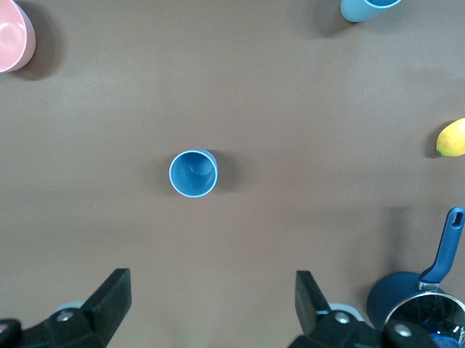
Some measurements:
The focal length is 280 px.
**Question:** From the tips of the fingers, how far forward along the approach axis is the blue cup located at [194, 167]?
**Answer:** Something like 39.7 centimetres.

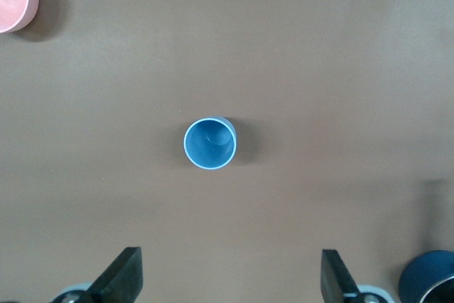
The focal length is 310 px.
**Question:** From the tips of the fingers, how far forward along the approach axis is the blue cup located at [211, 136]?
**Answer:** Something like 39.6 centimetres.

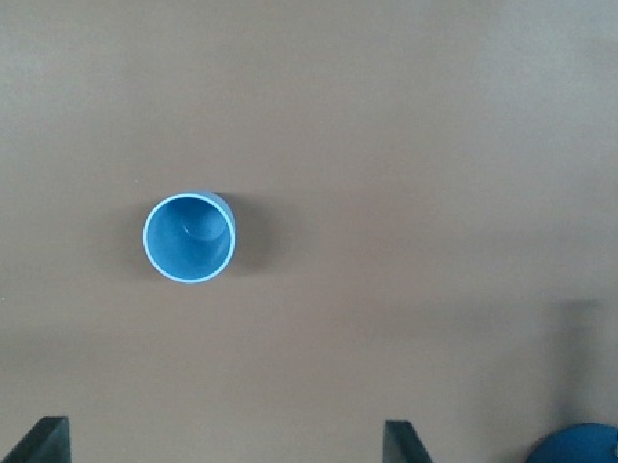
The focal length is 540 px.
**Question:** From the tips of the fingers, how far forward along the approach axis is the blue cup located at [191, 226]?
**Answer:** Something like 39.8 centimetres.

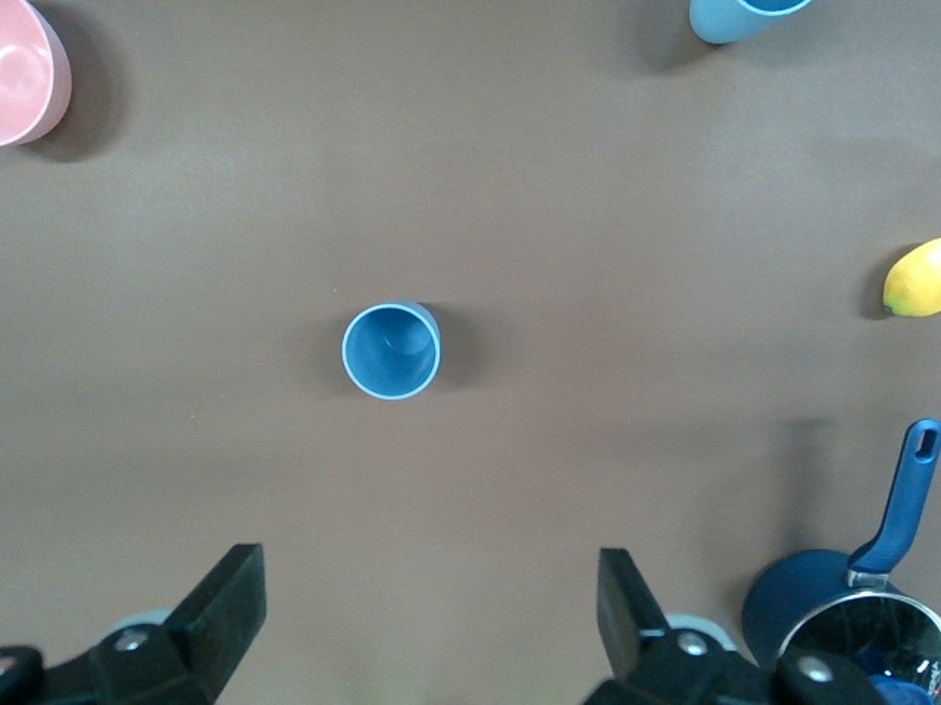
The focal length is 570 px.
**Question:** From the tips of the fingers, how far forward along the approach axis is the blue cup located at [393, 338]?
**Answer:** Something like 39.6 centimetres.

